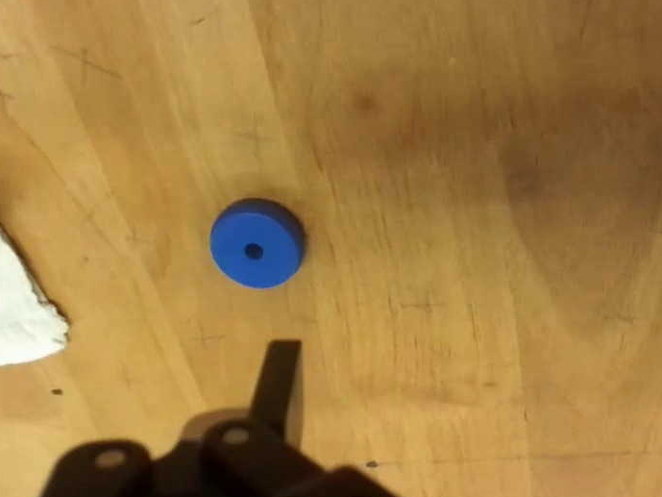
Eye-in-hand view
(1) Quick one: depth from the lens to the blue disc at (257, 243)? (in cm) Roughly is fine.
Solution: 28cm
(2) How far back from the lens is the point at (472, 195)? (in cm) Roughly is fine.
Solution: 26cm
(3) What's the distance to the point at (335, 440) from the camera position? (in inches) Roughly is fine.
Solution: 14in
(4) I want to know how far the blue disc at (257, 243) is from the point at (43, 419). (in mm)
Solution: 175mm
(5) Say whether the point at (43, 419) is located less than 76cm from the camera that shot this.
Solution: yes
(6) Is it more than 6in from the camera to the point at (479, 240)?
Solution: yes
